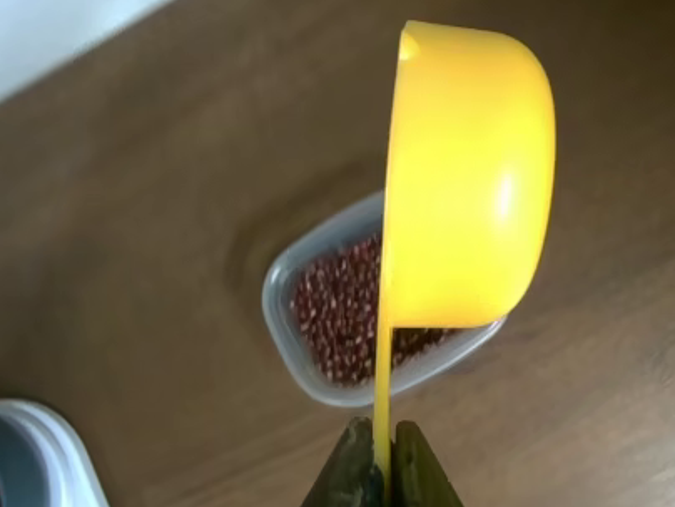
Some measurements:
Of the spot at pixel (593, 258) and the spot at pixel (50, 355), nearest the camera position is the spot at pixel (593, 258).
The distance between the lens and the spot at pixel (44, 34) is 492 millimetres.
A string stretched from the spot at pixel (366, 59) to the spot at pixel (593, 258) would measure 251 millimetres.
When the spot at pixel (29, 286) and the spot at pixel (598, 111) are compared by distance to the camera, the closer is the spot at pixel (598, 111).
